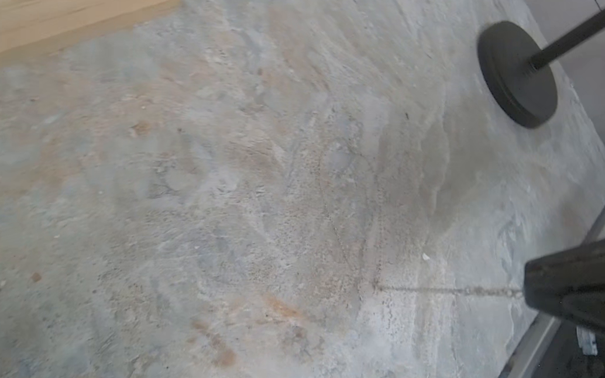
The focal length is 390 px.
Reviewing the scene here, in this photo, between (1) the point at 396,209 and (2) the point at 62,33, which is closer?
(2) the point at 62,33

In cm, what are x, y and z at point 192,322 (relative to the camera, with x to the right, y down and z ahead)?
(-5.5, 6.3, 18.9)

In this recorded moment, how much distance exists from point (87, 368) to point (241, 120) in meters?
0.15

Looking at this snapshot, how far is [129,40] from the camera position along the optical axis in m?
0.22

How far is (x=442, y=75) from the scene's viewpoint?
0.38 meters

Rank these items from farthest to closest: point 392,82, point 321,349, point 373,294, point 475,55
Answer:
point 475,55 → point 392,82 → point 373,294 → point 321,349

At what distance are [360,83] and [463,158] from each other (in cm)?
11.7

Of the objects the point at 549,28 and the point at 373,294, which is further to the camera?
the point at 549,28

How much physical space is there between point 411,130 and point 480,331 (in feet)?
0.51

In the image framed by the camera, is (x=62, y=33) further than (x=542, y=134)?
No

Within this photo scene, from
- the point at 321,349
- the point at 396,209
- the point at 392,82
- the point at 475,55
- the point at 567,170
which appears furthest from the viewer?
the point at 567,170

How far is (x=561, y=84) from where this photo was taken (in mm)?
512

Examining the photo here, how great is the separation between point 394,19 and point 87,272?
317 mm

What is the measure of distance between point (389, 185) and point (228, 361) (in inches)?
6.56

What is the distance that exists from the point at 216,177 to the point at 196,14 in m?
0.10

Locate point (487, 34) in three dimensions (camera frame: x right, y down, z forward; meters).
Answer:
(0.193, -0.149, 0.434)

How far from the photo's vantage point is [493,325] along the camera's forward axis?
0.30 m

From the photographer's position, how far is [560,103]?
1.625 ft

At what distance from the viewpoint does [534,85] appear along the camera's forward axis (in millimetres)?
438

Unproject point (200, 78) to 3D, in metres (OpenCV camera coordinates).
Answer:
(-0.062, -0.061, 0.238)

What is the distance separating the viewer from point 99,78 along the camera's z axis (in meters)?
0.21

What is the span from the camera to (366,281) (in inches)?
10.00

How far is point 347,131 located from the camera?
290mm
